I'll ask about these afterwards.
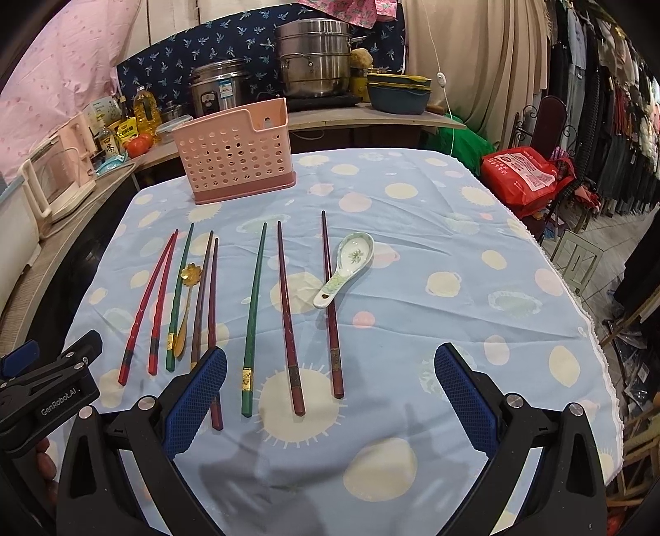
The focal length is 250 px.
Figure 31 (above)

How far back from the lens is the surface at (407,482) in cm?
Somewhere near 12.8 centimeters.
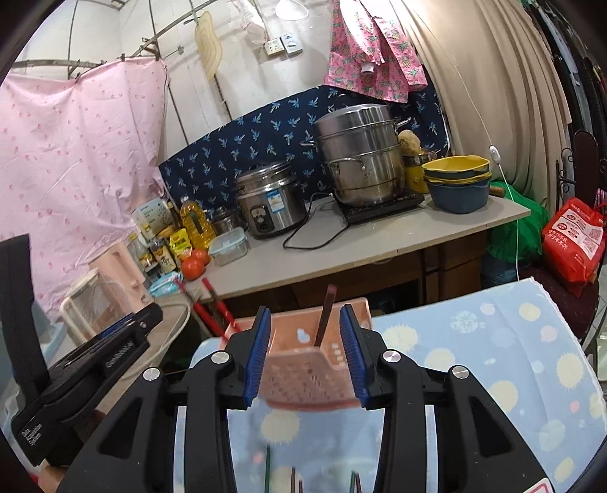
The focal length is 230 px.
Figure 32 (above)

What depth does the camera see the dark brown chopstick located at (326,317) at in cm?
The depth is 21.8 centimeters.
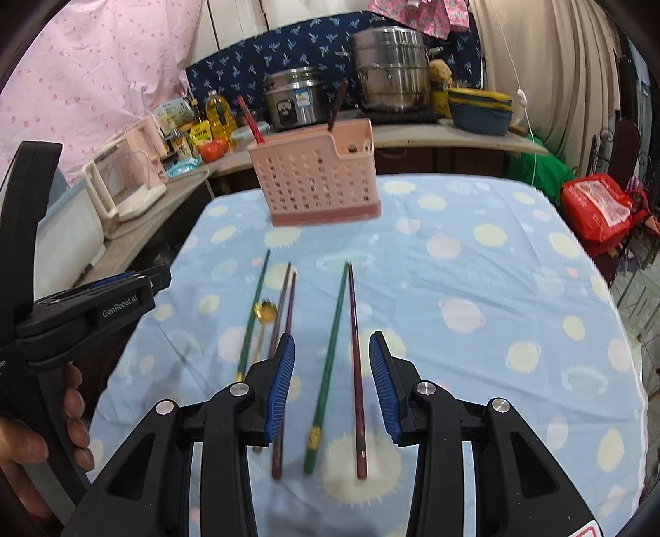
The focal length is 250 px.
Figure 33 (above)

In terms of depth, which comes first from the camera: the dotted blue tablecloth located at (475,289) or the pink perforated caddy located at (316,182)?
Looks like the dotted blue tablecloth.
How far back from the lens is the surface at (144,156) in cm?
Roughly 54.7 centimeters from the viewpoint.
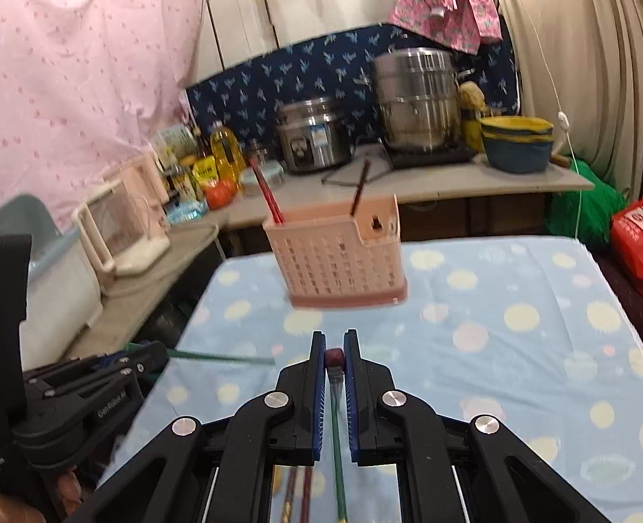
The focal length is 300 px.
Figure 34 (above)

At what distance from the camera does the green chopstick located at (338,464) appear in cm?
Maybe 25.0 centimeters.
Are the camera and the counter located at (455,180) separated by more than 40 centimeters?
Yes
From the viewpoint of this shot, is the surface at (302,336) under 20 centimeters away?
No
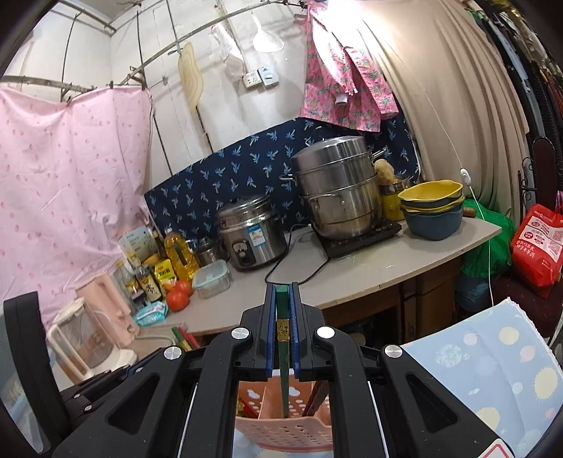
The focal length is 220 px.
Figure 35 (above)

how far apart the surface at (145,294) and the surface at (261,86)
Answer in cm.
My estimate is 119.2 centimeters.
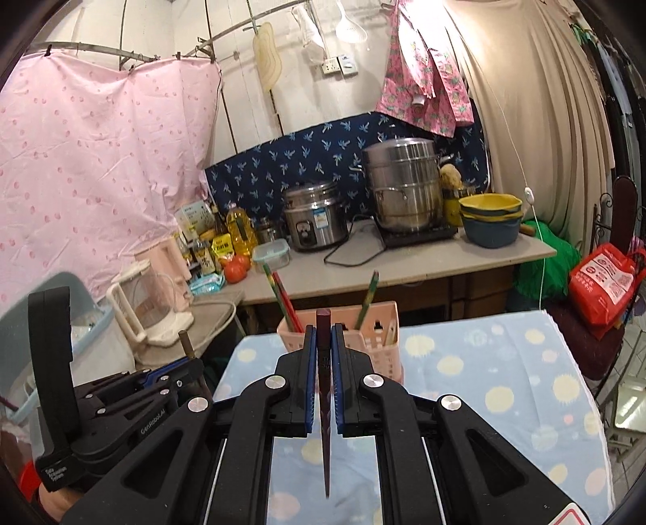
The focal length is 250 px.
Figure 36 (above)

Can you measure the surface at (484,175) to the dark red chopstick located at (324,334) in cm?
Somewhere around 118.6 centimeters.
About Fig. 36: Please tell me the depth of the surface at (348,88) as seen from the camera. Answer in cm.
It's about 104.0 centimeters away.
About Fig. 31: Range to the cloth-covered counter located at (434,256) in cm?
27.5 centimeters, roughly.
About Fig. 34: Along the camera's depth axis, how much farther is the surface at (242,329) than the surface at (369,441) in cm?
Approximately 40.7 centimeters.
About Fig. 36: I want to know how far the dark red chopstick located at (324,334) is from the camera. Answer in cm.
11.5 centimeters, roughly.
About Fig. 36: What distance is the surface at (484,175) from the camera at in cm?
92.0 centimeters.
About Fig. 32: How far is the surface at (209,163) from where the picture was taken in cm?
The camera is 105.8 centimeters from the surface at (209,163).
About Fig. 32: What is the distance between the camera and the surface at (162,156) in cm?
Around 108.5 centimeters.
